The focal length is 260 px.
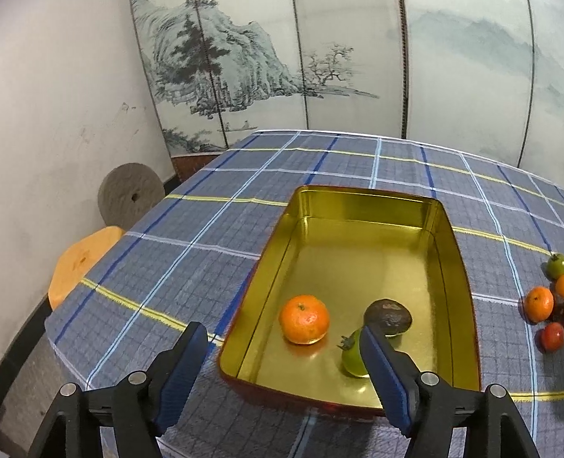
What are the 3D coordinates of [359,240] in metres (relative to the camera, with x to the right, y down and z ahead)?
(0.090, 0.013, 0.290)

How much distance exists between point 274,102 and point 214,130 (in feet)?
1.377

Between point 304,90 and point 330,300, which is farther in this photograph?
point 304,90

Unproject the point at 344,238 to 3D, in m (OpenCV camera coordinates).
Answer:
(0.073, 0.010, 0.297)

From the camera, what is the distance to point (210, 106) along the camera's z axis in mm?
1301

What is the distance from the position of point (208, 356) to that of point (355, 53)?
1.049 metres

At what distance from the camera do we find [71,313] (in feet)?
0.808

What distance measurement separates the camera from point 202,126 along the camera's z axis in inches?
55.22

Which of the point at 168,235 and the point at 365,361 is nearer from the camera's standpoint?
the point at 365,361

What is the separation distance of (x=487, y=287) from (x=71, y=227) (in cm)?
166.5

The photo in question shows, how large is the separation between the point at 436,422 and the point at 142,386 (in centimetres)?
8.8

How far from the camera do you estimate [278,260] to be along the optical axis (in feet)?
0.866

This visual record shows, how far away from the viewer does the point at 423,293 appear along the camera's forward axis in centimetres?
22.1

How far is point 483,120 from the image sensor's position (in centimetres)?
65.3

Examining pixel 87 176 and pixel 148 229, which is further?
pixel 87 176

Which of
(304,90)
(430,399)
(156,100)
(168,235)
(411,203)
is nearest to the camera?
(430,399)

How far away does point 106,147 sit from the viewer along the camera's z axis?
1.239m

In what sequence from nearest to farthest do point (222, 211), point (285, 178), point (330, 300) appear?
point (330, 300)
point (222, 211)
point (285, 178)

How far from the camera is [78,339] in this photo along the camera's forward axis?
0.214 meters

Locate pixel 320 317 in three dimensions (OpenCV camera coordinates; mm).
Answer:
(30, 67, 188)

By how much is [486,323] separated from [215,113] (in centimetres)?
147.2

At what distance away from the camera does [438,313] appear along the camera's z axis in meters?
0.200

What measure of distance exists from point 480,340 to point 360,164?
0.368 meters
